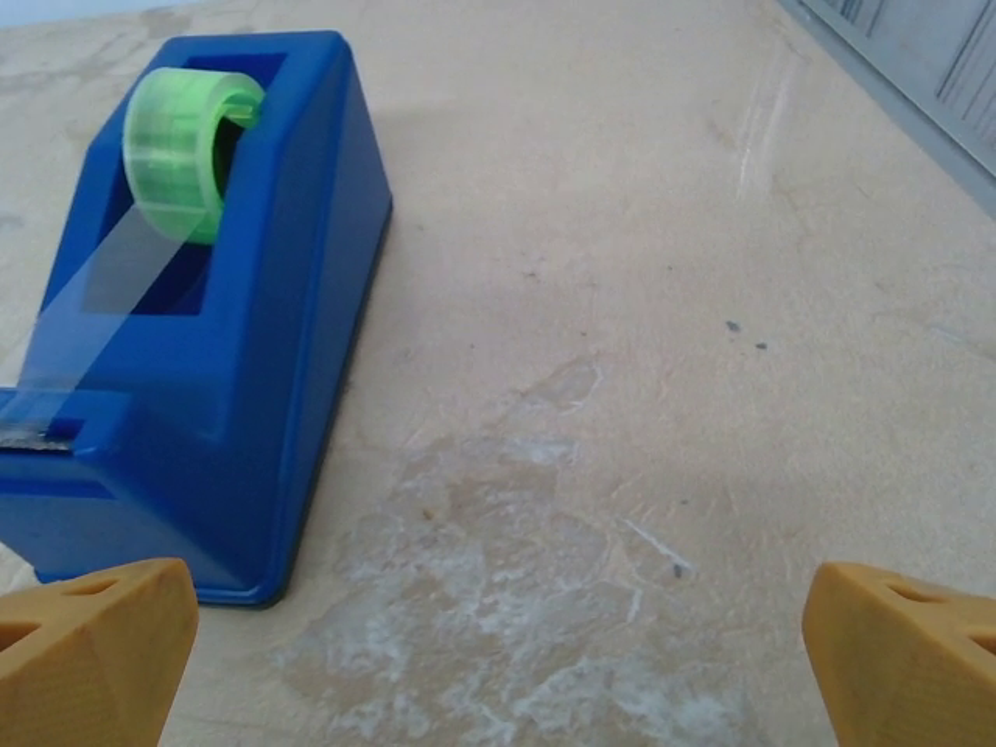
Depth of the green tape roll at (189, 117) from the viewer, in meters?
0.138 m
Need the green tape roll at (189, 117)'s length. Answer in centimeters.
3.9 cm
